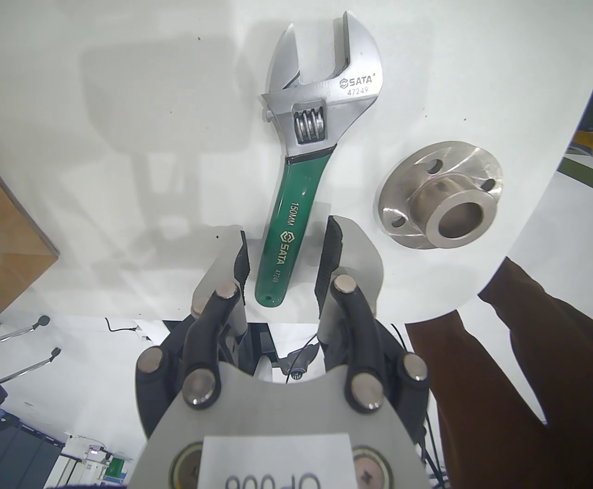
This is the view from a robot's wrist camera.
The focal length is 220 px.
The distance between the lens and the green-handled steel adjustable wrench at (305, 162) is 9.6 centimeters.
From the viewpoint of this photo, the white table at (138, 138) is 10.2 centimeters away.
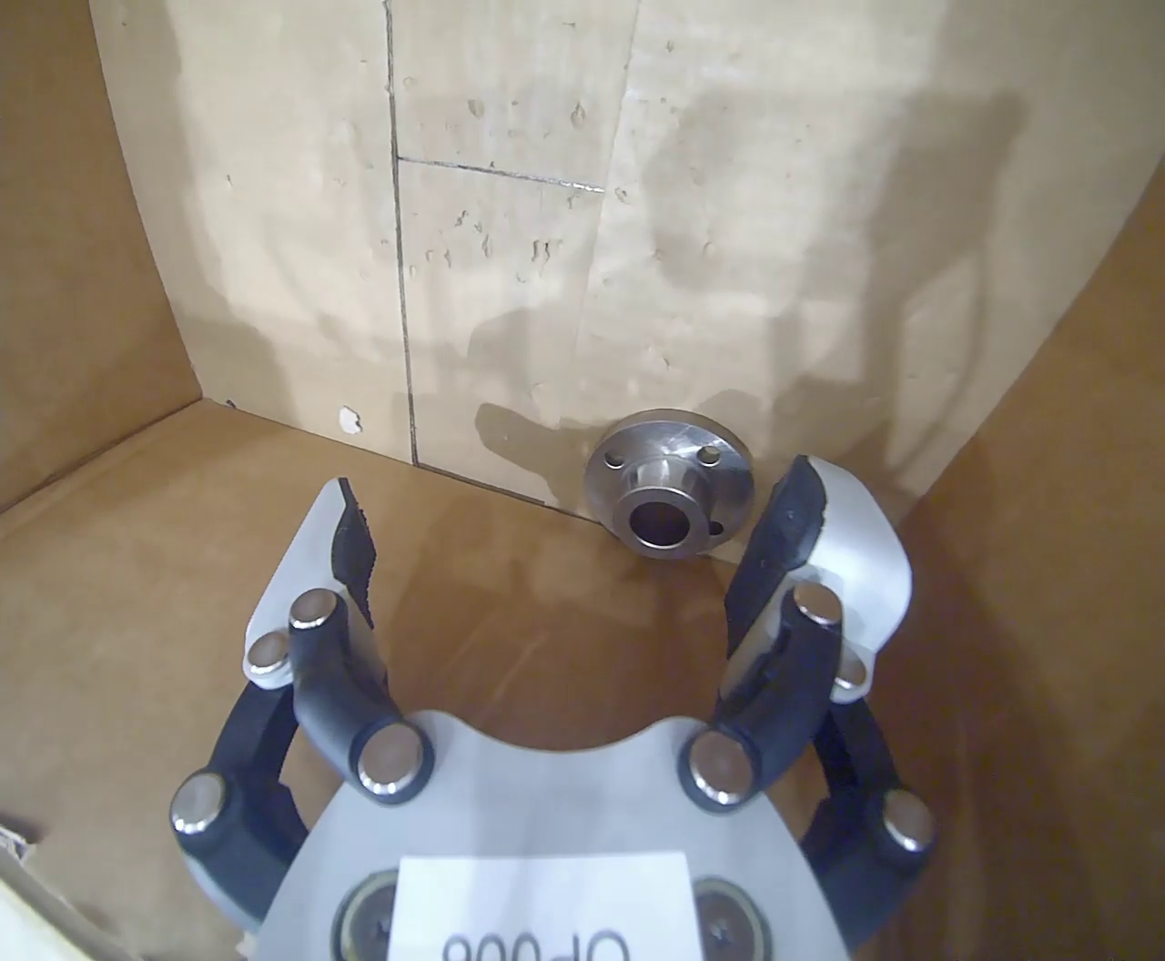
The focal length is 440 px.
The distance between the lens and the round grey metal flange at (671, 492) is 14.6 centimeters.
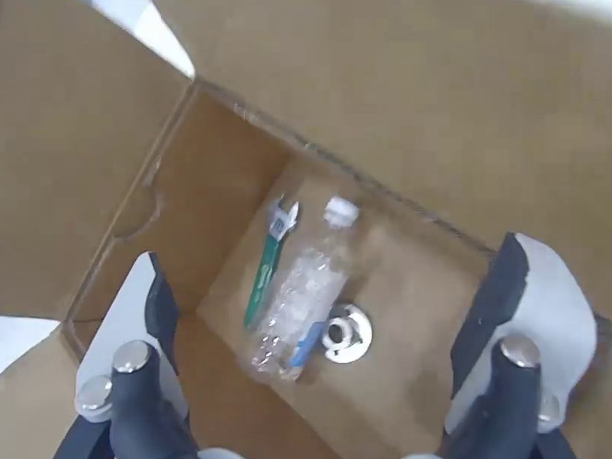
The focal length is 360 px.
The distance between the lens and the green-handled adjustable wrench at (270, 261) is 39.3 centimeters.
